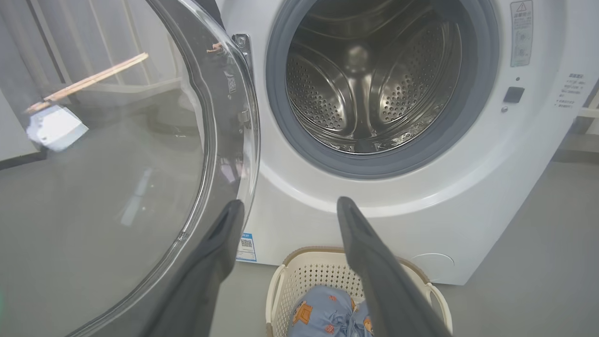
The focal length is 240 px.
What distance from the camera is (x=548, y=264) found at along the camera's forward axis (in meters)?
0.61

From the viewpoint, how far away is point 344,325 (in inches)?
17.96

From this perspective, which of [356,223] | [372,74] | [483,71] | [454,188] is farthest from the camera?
[372,74]

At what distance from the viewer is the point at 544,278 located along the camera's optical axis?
0.58 m

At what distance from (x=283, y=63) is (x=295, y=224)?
1.044 feet

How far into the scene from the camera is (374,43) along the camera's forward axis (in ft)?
1.83

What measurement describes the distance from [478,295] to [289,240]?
1.500 ft

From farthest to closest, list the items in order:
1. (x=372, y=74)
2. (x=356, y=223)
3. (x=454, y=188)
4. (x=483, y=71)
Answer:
1. (x=372, y=74)
2. (x=454, y=188)
3. (x=483, y=71)
4. (x=356, y=223)

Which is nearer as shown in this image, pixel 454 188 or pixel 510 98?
pixel 510 98

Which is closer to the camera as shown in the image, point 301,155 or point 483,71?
point 483,71

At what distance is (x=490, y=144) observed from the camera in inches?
14.65

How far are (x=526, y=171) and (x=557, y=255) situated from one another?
0.50 metres

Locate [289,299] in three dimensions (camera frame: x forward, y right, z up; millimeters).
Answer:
(487, -21, -266)

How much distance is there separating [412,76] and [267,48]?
0.42 meters

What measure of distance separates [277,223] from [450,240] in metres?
0.35

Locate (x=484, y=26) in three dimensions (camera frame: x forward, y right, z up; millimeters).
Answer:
(287, 230, 178)

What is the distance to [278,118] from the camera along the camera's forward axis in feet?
1.30

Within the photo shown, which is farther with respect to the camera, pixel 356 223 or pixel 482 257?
pixel 482 257

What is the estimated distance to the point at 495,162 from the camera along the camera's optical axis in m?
0.38

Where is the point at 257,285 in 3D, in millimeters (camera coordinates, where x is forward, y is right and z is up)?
(576, -103, -281)

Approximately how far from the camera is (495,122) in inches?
13.94

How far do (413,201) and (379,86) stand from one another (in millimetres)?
332

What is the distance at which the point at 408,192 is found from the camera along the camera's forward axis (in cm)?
44.5
